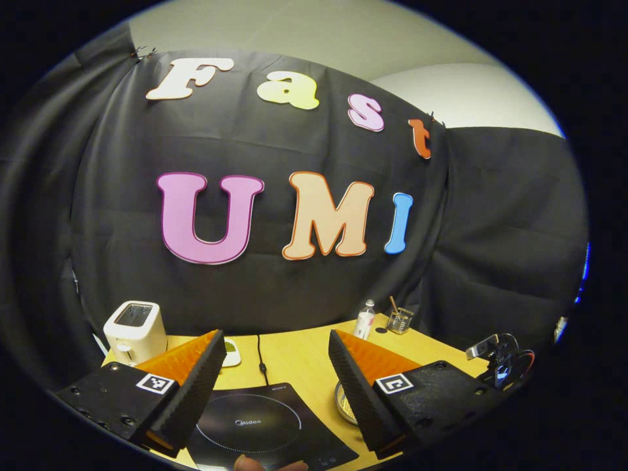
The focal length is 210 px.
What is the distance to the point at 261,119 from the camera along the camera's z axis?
1.764 feet

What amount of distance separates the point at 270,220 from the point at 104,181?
548 mm

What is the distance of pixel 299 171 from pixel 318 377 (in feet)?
2.243

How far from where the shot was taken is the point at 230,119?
1.637 feet

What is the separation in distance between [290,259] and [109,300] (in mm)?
634

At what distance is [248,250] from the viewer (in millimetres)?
581

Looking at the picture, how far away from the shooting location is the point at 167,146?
1.428 ft

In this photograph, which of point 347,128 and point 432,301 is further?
point 432,301

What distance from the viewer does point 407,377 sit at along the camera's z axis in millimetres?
67

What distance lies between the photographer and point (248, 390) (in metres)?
0.331

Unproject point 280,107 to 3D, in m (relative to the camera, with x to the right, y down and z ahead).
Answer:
(-0.086, -0.476, 0.559)

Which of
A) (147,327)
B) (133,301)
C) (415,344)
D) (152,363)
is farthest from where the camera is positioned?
(415,344)

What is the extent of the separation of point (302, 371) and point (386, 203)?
72.2 cm

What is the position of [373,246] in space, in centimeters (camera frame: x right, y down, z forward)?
(23.2, 4.6, 79.2)

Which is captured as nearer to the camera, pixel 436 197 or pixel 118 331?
pixel 118 331

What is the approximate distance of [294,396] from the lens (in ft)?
1.072

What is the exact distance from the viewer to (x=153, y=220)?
0.456 metres
